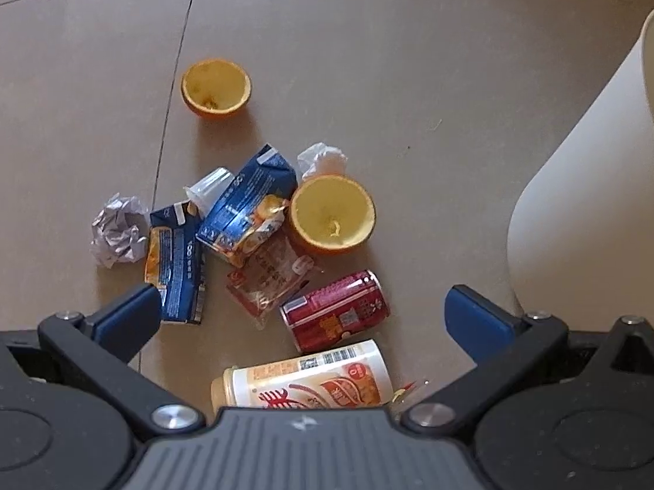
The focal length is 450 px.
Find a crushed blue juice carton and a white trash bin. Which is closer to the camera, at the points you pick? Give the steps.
Crushed blue juice carton: pixel (248, 212), depth ≈ 42.3 cm
White trash bin: pixel (652, 212), depth ≈ 18.7 cm
Depths: 18.7 < 42.3
Answer: white trash bin
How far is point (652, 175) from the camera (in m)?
0.18
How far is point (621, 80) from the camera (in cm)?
20.7
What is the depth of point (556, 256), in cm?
31.9
